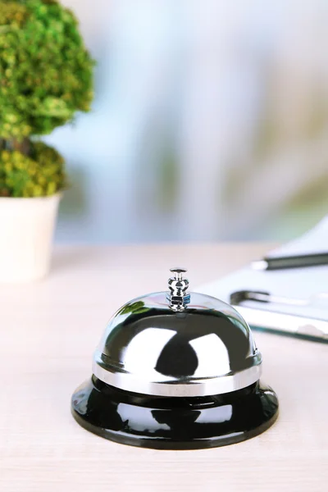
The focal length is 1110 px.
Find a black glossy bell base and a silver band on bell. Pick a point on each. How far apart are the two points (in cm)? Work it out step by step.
Black glossy bell base: pixel (173, 416), depth ≈ 45.3 cm
Silver band on bell: pixel (176, 385), depth ≈ 45.2 cm
Difference in the image plane ≈ 1.3 cm
Depth difference = 45.3 - 45.2 = 0.1 cm
Total distance = sqrt(difference in the image plane^2 + depth difference^2) = sqrt(1.3^2 + 0.1^2) = 1.3 cm
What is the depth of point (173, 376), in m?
0.453
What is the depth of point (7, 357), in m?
0.566
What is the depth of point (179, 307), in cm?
47.6
